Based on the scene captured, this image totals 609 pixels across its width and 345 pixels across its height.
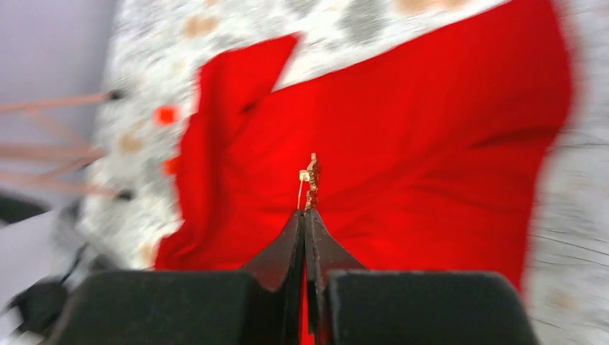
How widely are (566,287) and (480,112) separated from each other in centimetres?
16.6

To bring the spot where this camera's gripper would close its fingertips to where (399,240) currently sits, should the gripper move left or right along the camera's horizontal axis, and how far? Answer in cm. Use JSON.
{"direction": "right", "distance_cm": 9.8}

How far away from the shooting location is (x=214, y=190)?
451 mm

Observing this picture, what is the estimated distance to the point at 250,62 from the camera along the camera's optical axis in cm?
43.2

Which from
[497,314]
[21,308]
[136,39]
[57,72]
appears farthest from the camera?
[57,72]

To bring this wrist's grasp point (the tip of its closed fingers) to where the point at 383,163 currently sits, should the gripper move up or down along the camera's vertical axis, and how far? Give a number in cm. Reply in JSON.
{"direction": "up", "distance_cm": 3.2}

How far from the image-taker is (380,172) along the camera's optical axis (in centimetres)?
33.5

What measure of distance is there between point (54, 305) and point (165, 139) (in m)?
0.31

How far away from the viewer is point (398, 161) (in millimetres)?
326

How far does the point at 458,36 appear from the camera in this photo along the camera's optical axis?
30.2cm

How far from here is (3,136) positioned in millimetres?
610

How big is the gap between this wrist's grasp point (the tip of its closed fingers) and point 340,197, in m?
0.21

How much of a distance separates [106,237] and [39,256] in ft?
0.94

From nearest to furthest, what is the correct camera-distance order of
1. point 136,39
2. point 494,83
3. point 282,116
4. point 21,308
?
point 494,83
point 282,116
point 21,308
point 136,39

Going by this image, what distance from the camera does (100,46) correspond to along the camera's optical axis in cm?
70.5

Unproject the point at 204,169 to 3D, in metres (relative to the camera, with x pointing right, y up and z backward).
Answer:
(-0.150, 0.009, -0.450)

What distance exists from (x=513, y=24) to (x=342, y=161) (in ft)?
0.68

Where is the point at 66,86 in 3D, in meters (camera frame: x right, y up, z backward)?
(-0.528, 0.196, -0.672)

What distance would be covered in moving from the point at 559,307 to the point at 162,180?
55.3 cm

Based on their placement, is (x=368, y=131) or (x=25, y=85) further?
(x=25, y=85)

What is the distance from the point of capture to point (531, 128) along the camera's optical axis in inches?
10.54

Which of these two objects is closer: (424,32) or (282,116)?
(424,32)

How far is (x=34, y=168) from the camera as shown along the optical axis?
656 millimetres

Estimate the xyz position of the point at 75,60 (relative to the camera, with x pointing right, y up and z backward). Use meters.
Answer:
(-0.509, 0.255, -0.675)

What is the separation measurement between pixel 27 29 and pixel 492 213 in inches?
33.27

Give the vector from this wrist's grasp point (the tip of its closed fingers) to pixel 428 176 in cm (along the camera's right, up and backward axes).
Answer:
(12.3, 1.8, -16.4)

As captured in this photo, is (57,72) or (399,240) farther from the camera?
(57,72)
